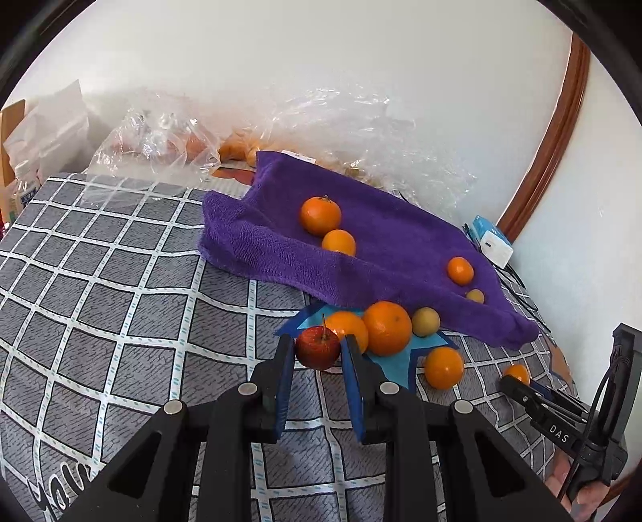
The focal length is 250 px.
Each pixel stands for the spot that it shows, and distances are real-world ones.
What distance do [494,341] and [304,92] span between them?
0.458m

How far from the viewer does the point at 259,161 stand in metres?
0.300

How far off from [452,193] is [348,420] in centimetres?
47.6

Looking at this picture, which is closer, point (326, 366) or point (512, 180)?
point (326, 366)

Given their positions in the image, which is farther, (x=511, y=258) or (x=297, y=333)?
(x=511, y=258)

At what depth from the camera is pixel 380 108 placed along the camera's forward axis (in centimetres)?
30.3

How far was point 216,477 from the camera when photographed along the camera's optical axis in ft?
0.127

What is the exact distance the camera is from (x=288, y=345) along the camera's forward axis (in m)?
0.103

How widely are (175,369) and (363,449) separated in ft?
0.371

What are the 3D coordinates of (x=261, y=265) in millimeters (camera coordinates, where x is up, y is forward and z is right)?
(10, 175, -40)

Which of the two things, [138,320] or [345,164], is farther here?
[345,164]

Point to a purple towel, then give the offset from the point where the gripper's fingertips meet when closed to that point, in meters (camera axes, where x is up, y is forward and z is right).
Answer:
(385, 249), offset (0.069, 0.153, 0.081)

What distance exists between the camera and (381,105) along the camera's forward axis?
0.974 ft

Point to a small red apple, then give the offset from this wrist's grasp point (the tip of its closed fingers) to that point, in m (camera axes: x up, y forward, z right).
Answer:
[318,347], offset (0.002, -0.018, 0.001)

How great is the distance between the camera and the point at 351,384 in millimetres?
85

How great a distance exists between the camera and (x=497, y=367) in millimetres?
207

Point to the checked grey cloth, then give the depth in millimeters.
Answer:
(120, 301), 124 millimeters

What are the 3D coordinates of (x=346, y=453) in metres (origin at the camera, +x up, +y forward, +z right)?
(-0.094, 0.108, 0.016)

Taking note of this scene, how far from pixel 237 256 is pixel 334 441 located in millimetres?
139

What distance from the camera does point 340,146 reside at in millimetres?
388
